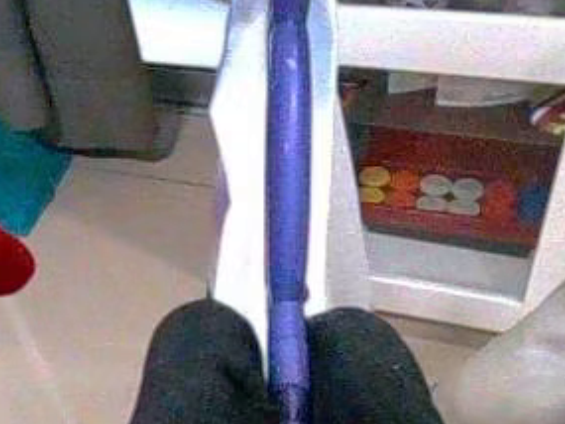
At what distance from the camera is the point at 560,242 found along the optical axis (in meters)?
0.91

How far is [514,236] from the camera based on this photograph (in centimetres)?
104.9

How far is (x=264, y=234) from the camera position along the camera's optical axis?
3.93 inches

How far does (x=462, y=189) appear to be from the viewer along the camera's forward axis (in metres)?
1.06

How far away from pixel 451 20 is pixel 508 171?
11.90 inches

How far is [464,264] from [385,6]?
1.306 feet

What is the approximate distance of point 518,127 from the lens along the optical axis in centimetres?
86.9

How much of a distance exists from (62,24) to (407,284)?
0.61 meters

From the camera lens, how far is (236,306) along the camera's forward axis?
10.0 cm

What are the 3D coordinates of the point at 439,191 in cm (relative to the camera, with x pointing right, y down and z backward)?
(20.2, -2.4, -107.3)

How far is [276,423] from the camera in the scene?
78mm

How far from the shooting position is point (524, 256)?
1.06m

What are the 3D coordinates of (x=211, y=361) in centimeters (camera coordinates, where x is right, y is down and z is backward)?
(-0.7, 1.5, -7.8)

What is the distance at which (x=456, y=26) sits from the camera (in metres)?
0.77

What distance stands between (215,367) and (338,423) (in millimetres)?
13

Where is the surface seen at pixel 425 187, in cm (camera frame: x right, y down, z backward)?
(18.5, -3.0, -107.5)
